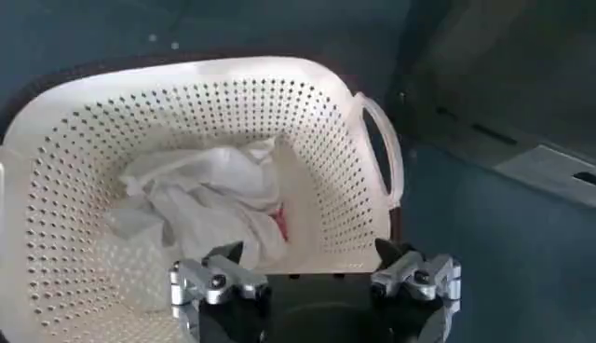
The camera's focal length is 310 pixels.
Question: Estimate depth: point (420, 34). Tell me briefly.
Answer: It's roughly 48.5cm from the lens.

Question: In terms of distance to the camera, which is greater: point (284, 171) or point (130, 14)? Tell me briefly.
Answer: Farther: point (130, 14)

Question: What distance is point (311, 19) from the camera at? Tell me briefly.
Answer: Roughly 48.1cm.

Question: Let me know the depth of point (144, 39). Tell me briefly.
Answer: Close to 44.6cm.

